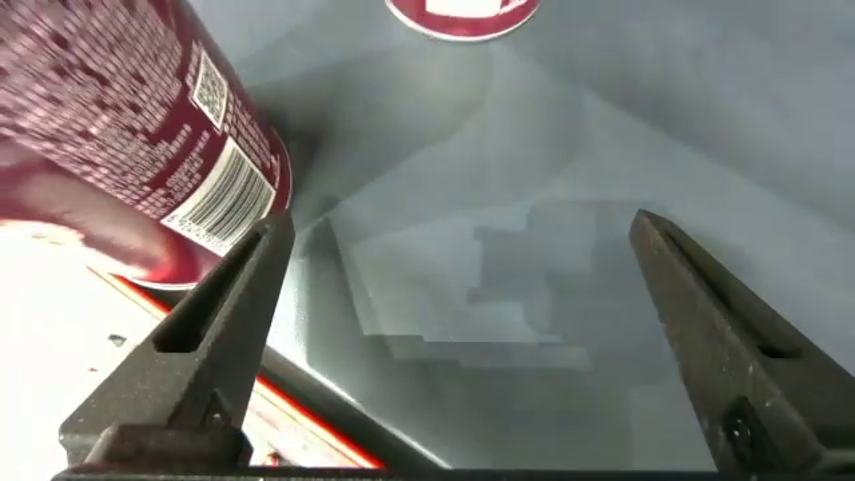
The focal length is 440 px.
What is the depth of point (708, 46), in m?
0.163
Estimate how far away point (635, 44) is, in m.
0.162
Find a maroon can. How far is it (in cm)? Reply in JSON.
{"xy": [458, 20], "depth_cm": 15.0}
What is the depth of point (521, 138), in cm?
15.1
